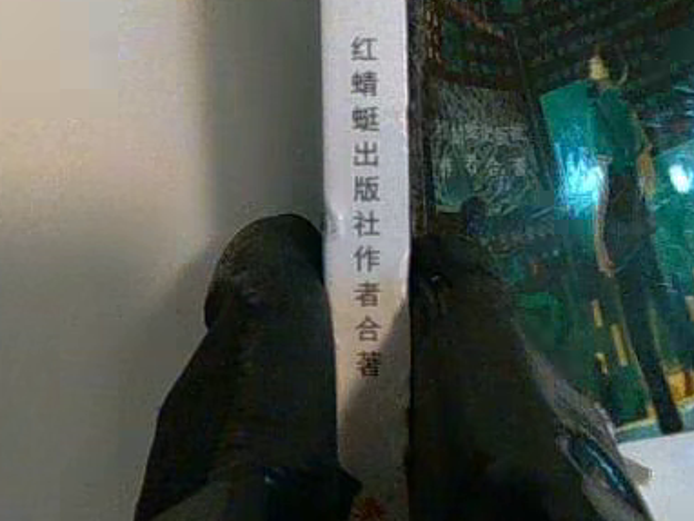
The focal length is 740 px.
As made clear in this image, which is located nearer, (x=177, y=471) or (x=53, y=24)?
(x=177, y=471)

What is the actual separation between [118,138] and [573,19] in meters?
0.082

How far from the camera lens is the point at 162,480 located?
6.4 centimetres

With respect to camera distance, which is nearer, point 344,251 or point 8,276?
point 344,251

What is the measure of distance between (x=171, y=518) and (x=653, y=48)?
0.413 feet

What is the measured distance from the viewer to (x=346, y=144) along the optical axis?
0.078m

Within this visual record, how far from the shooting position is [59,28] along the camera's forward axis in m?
0.110

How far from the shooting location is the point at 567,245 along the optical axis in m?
0.129

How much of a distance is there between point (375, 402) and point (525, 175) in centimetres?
6.0

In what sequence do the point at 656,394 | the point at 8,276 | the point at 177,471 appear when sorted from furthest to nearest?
the point at 656,394 > the point at 8,276 > the point at 177,471

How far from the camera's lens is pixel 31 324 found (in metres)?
0.101

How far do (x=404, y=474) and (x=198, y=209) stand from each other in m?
0.051

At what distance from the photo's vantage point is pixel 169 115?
112 millimetres

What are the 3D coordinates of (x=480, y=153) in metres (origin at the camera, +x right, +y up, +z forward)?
(0.021, 0.017, 0.121)

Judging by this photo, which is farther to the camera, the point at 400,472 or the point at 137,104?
the point at 137,104

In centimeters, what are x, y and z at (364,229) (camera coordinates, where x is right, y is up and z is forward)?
(0.2, 0.3, 7.9)

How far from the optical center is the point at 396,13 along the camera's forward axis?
0.259ft

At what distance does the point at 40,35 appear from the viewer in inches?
4.27

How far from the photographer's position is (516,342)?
7.1 cm

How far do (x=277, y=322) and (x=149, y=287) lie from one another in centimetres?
4.1

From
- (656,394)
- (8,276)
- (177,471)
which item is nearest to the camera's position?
(177,471)

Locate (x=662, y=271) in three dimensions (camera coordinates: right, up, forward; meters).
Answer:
(0.057, -0.002, 0.140)

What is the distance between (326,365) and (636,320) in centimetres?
8.6
